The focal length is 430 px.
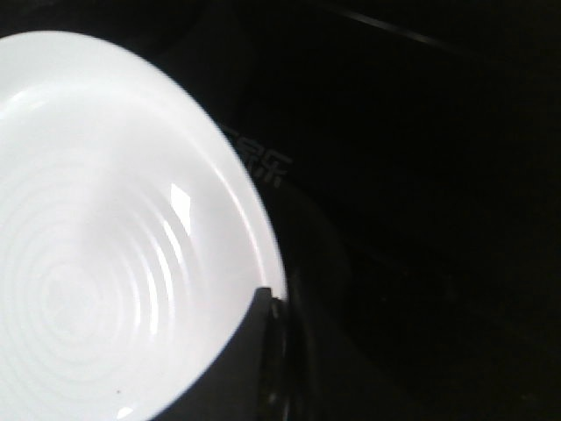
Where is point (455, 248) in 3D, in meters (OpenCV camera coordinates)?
(0.071, 0.019, 0.173)

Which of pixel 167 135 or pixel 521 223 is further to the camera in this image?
pixel 521 223

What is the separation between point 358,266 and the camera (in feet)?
0.59

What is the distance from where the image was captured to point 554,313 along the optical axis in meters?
0.16

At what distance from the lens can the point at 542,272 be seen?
0.533 ft

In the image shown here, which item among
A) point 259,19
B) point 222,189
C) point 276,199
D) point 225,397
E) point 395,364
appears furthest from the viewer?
point 259,19

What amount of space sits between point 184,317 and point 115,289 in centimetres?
2.4

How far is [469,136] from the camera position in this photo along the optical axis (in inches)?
7.04

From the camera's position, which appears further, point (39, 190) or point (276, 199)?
point (276, 199)

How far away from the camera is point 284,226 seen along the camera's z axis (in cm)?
19.2

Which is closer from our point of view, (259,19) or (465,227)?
(465,227)

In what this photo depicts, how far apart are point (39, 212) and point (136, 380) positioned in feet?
0.20

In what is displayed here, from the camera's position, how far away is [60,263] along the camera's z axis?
13.8 cm

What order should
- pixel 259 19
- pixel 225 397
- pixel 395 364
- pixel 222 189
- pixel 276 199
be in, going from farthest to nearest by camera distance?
1. pixel 259 19
2. pixel 276 199
3. pixel 395 364
4. pixel 222 189
5. pixel 225 397

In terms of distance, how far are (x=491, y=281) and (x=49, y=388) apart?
0.519 ft

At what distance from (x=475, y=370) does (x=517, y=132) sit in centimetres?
9.4

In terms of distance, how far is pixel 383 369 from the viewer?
0.17 m

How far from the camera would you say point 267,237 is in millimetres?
121

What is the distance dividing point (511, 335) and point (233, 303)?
4.24 inches

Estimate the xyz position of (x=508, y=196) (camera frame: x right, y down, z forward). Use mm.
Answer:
(91, -2, 171)

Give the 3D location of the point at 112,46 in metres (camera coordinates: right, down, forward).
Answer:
(-0.050, -0.047, 0.132)

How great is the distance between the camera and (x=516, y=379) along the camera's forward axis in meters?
0.16

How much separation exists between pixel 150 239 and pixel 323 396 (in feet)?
0.27
